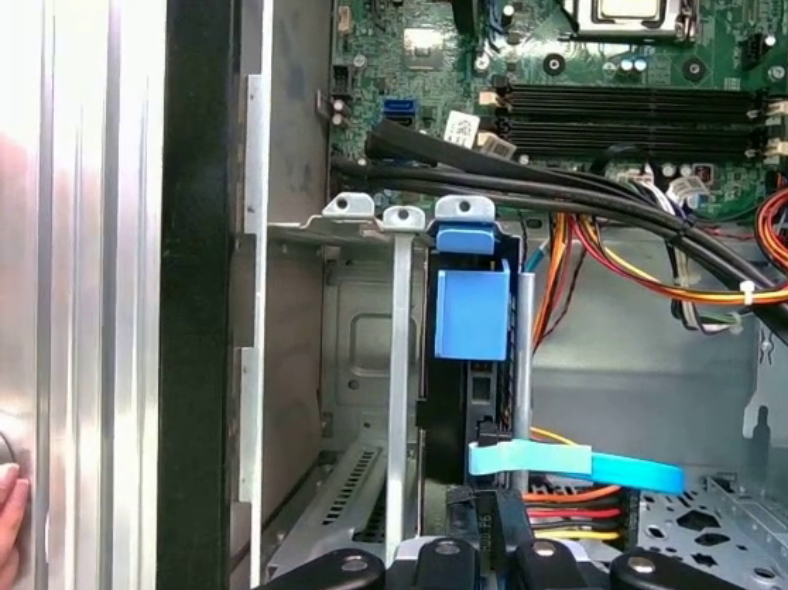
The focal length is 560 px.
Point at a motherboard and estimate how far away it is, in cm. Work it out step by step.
Position in the image: (551, 54)
Opposite edges: (334, 75), (787, 80)
Size in the image = √((787 − 334)² + (80 − 75)²) = 453 px
Real size ≈ 24.5 cm
Distance from the camera = focal length × real size / size in the image = 560 × 24.5 / 453 = 30.3 cm
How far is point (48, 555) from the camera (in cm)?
33.6
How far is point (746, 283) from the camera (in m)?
0.22
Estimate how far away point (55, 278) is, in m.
0.33
